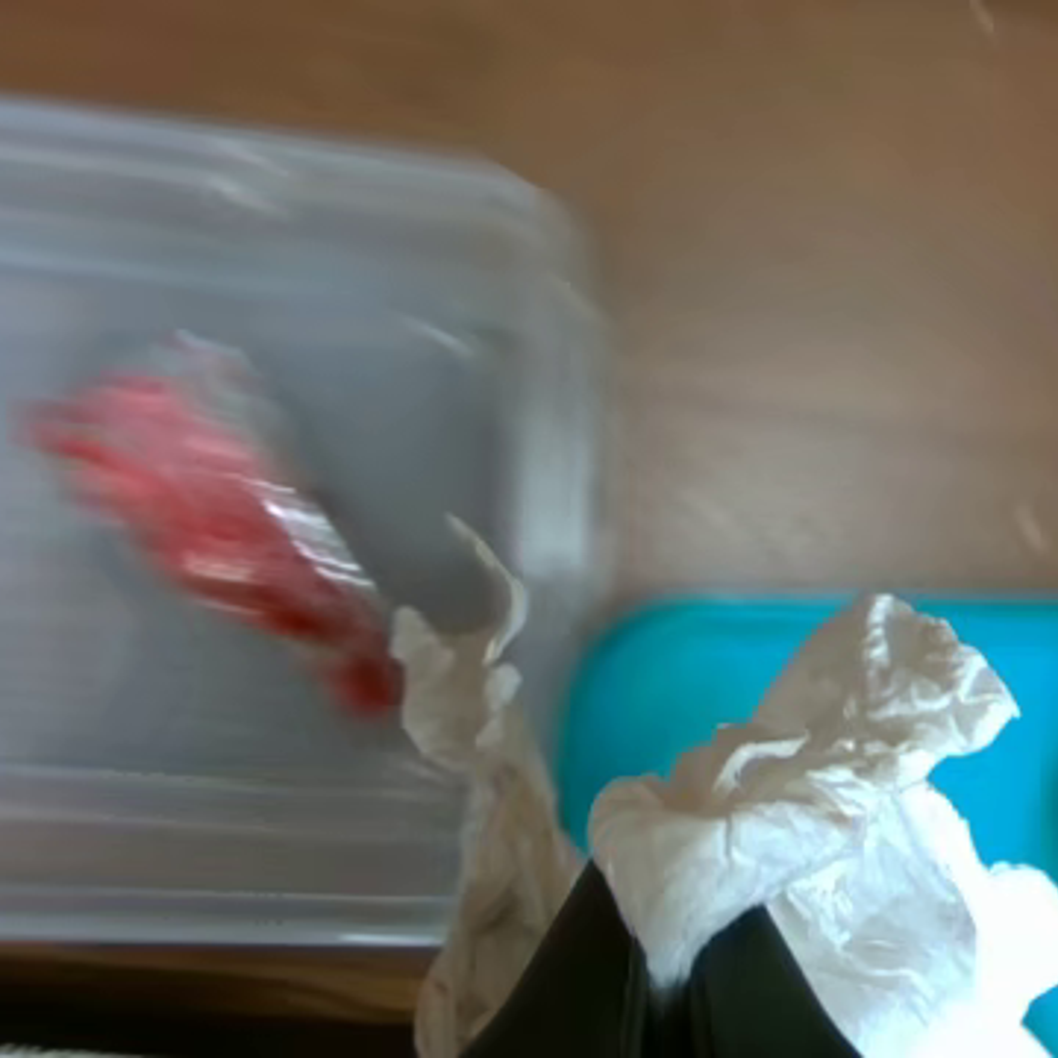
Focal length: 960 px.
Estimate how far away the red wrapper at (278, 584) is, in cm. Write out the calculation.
Real size ≈ 13.7 cm
Endpoints: (118, 371), (376, 715)
Apparent size = sqrt((376 - 118)^2 + (715 - 371)^2) = 430 px
Depth = focal length * real size / apparent size = 960 * 13.7 / 430 = 30.6 cm
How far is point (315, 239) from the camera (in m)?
0.310
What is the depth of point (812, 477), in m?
0.335
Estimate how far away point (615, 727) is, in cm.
32.1
